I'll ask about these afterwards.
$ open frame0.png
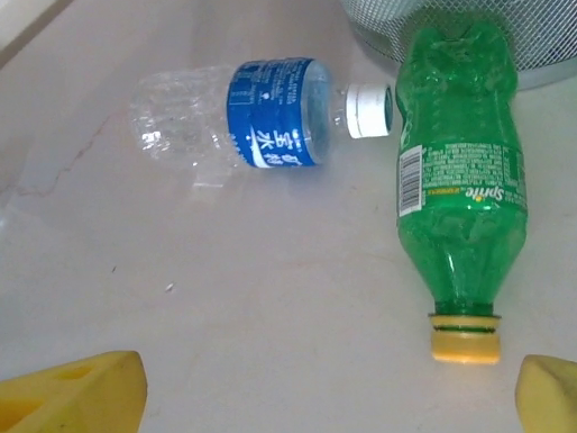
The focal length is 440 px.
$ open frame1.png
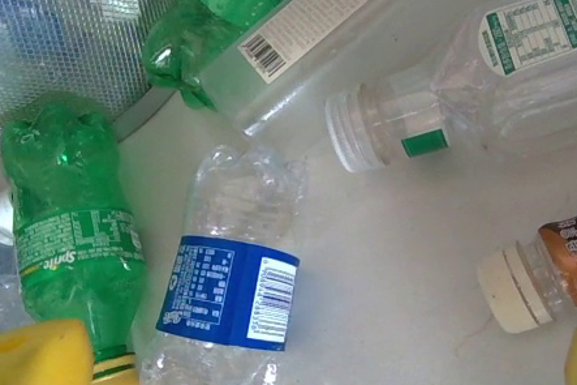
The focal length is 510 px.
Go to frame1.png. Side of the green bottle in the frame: left.
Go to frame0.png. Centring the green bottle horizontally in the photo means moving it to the left.
